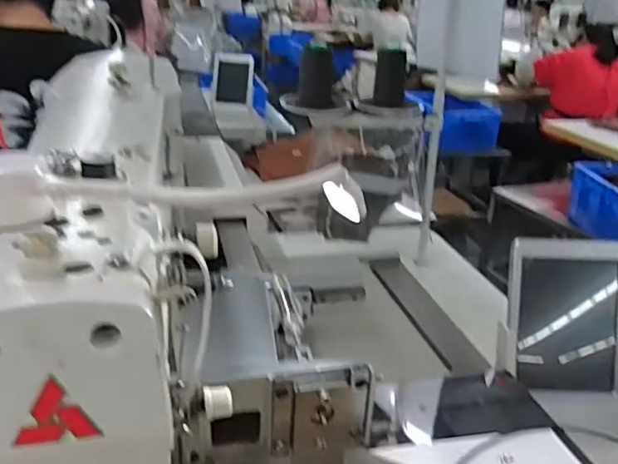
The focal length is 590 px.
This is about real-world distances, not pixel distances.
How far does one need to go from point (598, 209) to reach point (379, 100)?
117.8 centimetres

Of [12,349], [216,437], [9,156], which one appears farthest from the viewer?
[216,437]

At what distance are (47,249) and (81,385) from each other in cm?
6.4

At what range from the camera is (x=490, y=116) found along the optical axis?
8.914ft

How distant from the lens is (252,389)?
0.459 metres

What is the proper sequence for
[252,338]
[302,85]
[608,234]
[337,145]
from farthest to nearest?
[608,234], [337,145], [302,85], [252,338]

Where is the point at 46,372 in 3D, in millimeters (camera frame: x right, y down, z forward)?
(-117, 63, 263)

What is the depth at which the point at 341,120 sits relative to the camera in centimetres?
107.0

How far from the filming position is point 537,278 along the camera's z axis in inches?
30.30

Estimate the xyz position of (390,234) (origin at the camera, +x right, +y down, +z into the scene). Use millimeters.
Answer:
(158, 4, 1138)

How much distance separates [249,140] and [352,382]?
1.722m

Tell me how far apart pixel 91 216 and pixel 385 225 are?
0.828 metres

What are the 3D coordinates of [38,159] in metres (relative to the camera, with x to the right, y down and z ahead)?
(-0.153, -0.041, 0.334)

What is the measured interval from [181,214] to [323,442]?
0.471 m

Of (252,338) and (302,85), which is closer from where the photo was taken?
(252,338)

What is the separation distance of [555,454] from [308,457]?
0.234 meters

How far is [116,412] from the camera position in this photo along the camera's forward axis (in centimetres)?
27.6

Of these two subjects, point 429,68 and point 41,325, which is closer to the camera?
point 41,325

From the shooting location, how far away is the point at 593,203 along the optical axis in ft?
6.242

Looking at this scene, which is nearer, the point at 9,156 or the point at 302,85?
the point at 9,156

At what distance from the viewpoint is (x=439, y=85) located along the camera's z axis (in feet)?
3.390

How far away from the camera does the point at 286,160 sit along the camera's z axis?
6.814ft

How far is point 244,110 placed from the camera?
83.64 inches
